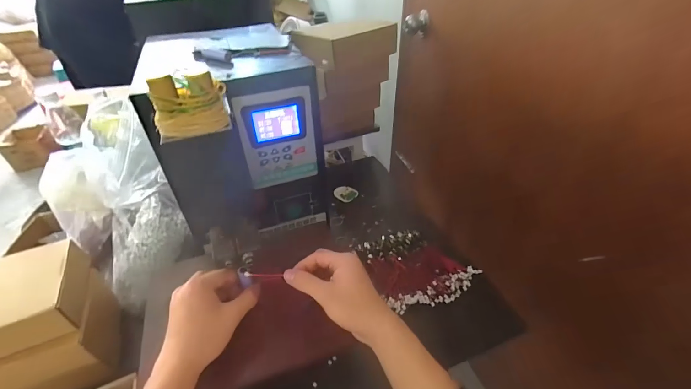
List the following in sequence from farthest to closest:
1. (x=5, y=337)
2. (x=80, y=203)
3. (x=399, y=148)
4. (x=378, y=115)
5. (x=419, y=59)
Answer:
(x=378, y=115), (x=399, y=148), (x=419, y=59), (x=80, y=203), (x=5, y=337)

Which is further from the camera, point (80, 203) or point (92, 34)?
point (92, 34)

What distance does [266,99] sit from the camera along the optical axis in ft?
1.467

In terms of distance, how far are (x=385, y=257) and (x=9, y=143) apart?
2.551m

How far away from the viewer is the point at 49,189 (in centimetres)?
53.4

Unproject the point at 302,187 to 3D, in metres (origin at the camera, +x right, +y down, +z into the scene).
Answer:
(-0.074, -0.011, 0.557)

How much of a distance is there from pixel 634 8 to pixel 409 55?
0.688 metres

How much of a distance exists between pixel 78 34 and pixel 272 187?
58.30 inches

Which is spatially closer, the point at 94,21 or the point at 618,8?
the point at 618,8

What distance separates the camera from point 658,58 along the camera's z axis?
434 mm

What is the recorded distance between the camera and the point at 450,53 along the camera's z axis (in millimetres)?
876

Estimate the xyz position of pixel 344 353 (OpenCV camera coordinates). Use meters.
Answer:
(-0.002, 0.241, 0.495)

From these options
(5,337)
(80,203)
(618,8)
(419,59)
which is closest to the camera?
(5,337)

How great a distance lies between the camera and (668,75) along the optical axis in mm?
416

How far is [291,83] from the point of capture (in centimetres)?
44.5

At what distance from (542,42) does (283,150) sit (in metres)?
0.540

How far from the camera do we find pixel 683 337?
0.556 metres

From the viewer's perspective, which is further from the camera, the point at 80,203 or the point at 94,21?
the point at 94,21

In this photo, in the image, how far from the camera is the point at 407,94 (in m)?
1.170

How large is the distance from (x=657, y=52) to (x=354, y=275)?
0.499m

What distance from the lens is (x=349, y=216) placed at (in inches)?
29.51

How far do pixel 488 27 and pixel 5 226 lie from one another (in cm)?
240.6

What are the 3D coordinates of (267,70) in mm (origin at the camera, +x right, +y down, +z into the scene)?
(-102, -162, 428)
